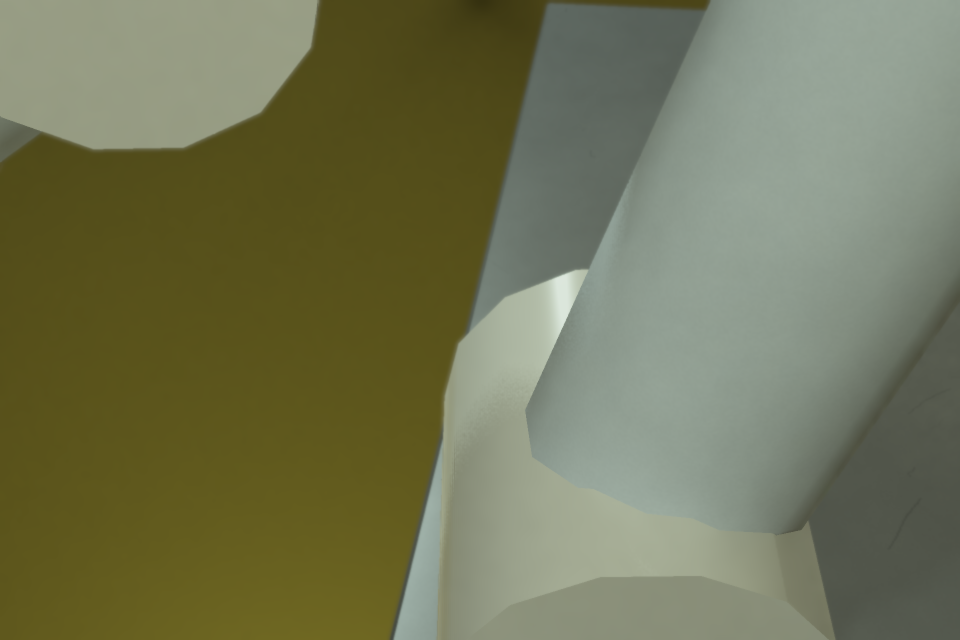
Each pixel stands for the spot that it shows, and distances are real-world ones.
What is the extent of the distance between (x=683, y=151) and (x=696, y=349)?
0.038 metres

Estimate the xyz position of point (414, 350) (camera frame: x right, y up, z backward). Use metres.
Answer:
(-0.088, -0.041, -1.869)

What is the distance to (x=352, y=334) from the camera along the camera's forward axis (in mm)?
1898

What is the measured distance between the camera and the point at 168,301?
6.443ft

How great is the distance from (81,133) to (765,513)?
0.167 metres

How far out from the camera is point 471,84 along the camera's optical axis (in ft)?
7.783

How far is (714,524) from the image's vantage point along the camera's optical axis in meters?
0.286

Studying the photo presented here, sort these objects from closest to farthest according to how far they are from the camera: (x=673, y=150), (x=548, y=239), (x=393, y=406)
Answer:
(x=673, y=150)
(x=548, y=239)
(x=393, y=406)

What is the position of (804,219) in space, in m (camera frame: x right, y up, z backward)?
(0.056, 0.017, -0.238)

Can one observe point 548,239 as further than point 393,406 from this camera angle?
No

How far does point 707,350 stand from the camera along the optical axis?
261mm

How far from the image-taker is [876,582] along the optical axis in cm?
51.9

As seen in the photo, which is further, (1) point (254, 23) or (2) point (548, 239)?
(2) point (548, 239)

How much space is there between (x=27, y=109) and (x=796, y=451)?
0.176m

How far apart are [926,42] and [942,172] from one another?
0.024 metres

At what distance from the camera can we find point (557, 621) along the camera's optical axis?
284 mm

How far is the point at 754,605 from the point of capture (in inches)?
11.05

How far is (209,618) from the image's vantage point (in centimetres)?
154.7

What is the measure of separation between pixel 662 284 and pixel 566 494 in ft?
0.186

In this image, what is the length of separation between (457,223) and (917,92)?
186.5cm

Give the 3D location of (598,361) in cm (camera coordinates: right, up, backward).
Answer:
(2.4, -0.8, -28.2)

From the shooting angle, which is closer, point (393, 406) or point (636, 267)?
point (636, 267)

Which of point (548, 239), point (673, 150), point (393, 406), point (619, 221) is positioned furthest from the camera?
point (393, 406)
